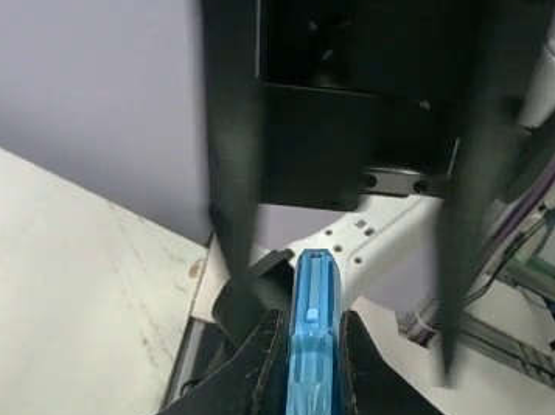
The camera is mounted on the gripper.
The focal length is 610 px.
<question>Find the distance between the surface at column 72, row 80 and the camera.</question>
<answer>From the viewpoint of this photo, the surface at column 72, row 80 is 0.72 m away.</answer>
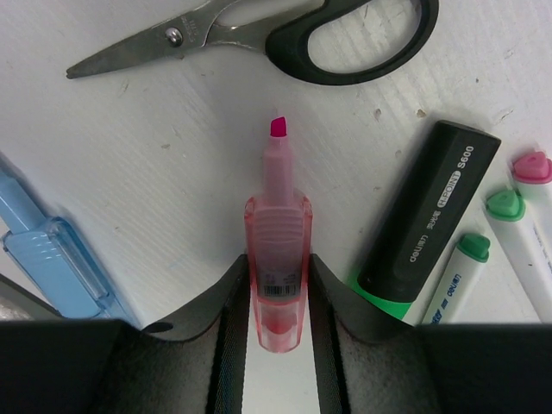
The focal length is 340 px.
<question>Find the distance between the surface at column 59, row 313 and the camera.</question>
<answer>From the viewpoint of this photo, the surface at column 59, row 313 is 0.17 m away.</answer>
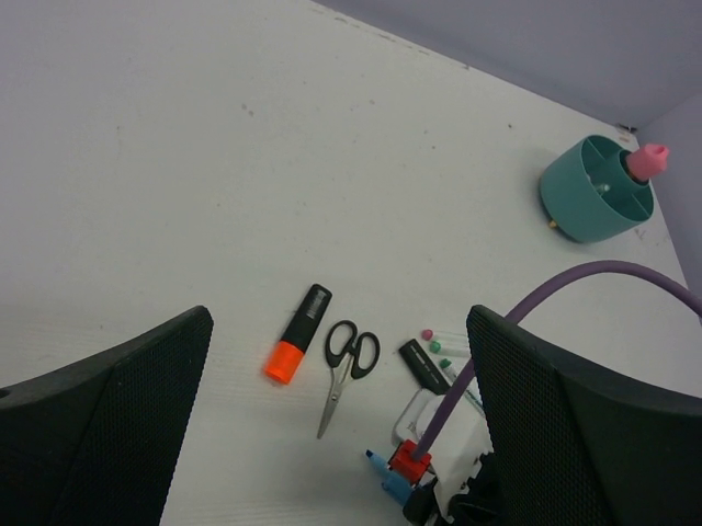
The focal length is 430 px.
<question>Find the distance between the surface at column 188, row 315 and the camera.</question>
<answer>From the viewpoint of this photo, the surface at column 188, row 315 is 0.14 m away.</answer>
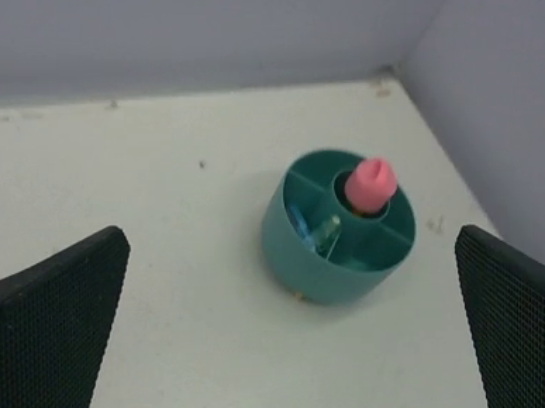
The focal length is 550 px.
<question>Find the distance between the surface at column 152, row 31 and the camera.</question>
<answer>From the viewpoint of this photo, the surface at column 152, row 31 is 0.63 m away.</answer>
